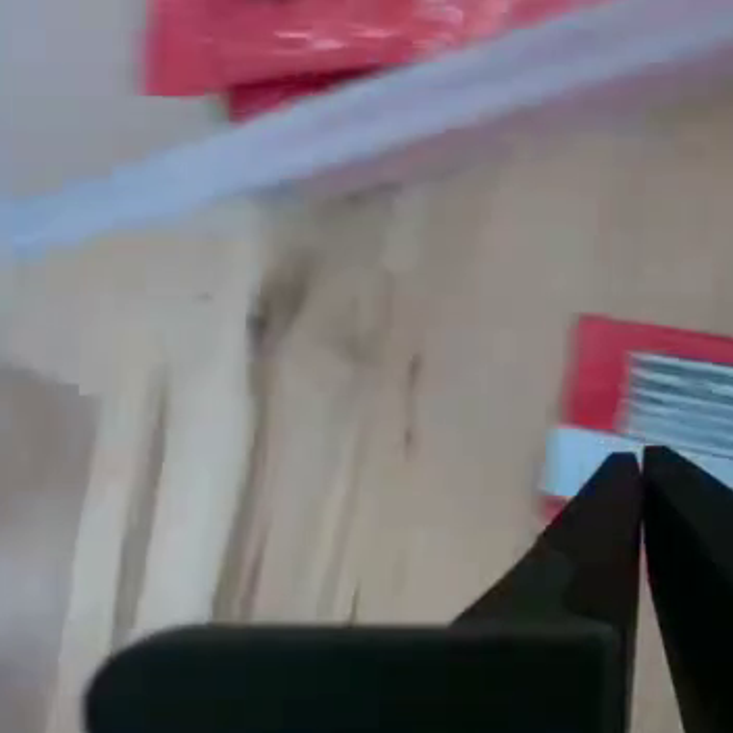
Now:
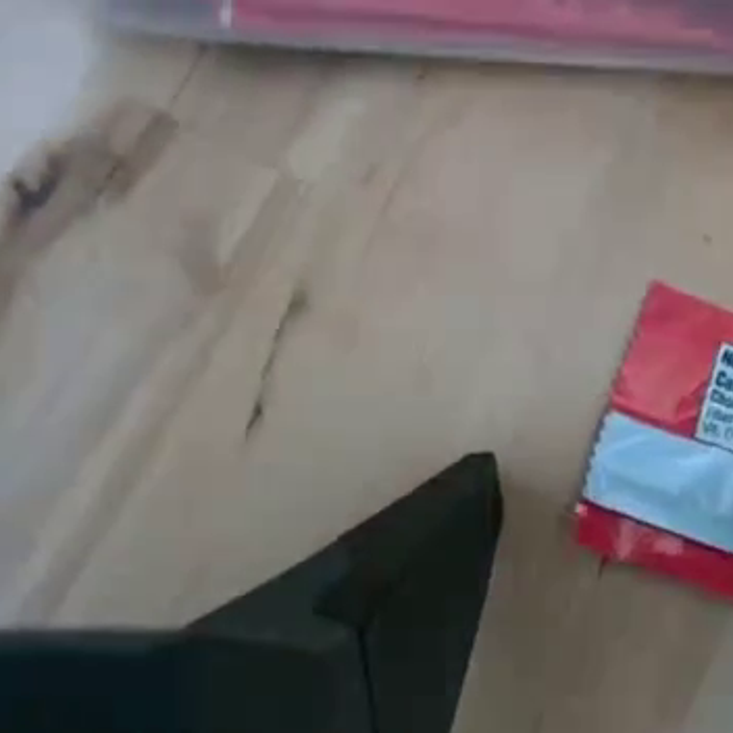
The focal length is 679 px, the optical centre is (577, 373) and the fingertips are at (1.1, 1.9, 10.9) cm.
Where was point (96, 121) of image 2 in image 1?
[273, 264]
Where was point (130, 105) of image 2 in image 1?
[288, 248]
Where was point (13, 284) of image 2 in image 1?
[266, 380]
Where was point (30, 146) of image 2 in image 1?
[249, 292]
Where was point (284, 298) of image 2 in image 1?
[406, 362]
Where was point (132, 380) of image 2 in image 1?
[339, 430]
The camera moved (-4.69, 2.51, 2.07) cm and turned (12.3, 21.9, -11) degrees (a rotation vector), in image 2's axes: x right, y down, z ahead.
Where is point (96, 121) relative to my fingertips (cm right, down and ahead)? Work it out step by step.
Same point in image 1: (273, 264)
Lens distortion: small
Corrected for the turn = (273, 264) rotated by (-12.3, -21.9, 11) degrees = (-88, 301)
Parallax in x = -88 − 96 = -184 px
Pixels from centre = -88 − 577 = -665 px
Depth = (focal length × move right − pixels from centre × move ahead) ÷ parallax = (679 × (-4.69) − (-665) × 2.07) ÷ (-184) = (-3184.51 − (-1376.55)) ÷ (-184) = -1807.96 ÷ (-184) = 9.8 cm
Right of the camera = (x − centre x) × depth ÷ focal length = (96 − 577) × 9.8 ÷ 679 = -6.9 cm
Down from the camera = (y − centre y) × depth ÷ focal length = (121 − 373) × 9.8 ÷ 679 = -3.6 cm
Offset = (right, down, depth) − fingertips = (-6.9, -3.6, 9.8) − (1.1, 1.9, 10.9) = (-8.0, -5.5, -1.1) cm
Between the fingers? no
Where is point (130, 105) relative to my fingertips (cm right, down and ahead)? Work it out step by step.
Same point in image 1: (288, 248)
Lens distortion: small
Corrected for the turn = (288, 248) rotated by (-12.3, -21.9, 11) degrees = (-57, 287)
Parallax in x = -57 − 130 = -187 px
Pixels from centre = -57 − 577 = -634 px
Depth = (focal length × move right − pixels from centre × move ahead) ÷ parallax = (679 × (-4.69) − (-634) × 2.07) ÷ (-187) = (-3184.51 − (-1312.38)) ÷ (-187) = -1872.13 ÷ (-187) = 10.0 cm
Right of the camera = (x − centre x) × depth ÷ focal length = (130 − 577) × 10.0 ÷ 679 = -6.6 cm
Down from the camera = (y − centre y) × depth ÷ focal length = (105 − 373) × 10.0 ÷ 679 = -3.9 cm
Offset = (right, down, depth) − fingertips = (-6.6, -3.9, 10.0) − (1.1, 1.9, 10.9) = (-7.7, -5.8, -0.9) cm
Between the fingers? no
